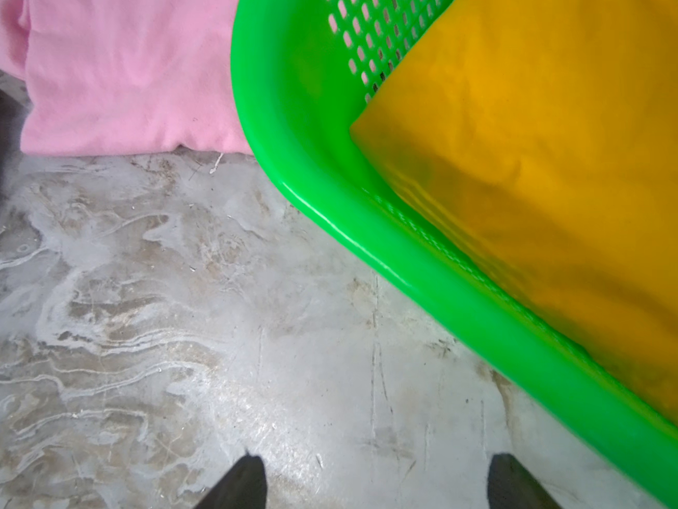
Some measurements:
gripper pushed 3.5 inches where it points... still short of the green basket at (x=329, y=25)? Yes
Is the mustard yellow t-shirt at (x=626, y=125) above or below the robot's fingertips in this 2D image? Above
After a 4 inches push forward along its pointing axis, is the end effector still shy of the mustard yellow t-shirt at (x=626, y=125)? Yes
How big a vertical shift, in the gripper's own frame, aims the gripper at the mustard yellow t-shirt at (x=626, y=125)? 2.8 inches up
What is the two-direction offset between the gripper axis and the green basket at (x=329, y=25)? 0.9 inches to the left and 4.3 inches up
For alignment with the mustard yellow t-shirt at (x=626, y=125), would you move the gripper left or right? Right
